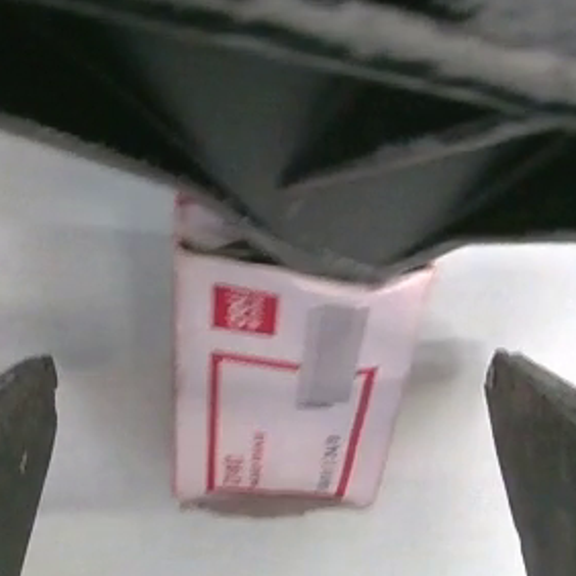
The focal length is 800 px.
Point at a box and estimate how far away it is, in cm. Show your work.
Location: (293, 360)
Edges: (175, 348), (400, 401)
Apparent size = sqrt((400 - 175)^2 + (401 - 348)^2) = 231 px
Physical size: about 4.0 cm
Depth = focal length * physical size / apparent size = 800 * 4.0 / 231 = 13.9 cm
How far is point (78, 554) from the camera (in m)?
0.176
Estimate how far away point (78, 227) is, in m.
0.146
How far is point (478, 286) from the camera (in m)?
0.152
